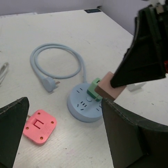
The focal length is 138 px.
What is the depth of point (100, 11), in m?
0.755
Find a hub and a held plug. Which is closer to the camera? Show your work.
Hub: at (82, 107), depth ≈ 32.8 cm
Held plug: at (110, 86), depth ≈ 24.4 cm
Comparison: 24.4 < 32.8
Closer: held plug
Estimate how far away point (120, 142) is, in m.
0.093
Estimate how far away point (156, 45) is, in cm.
18.4
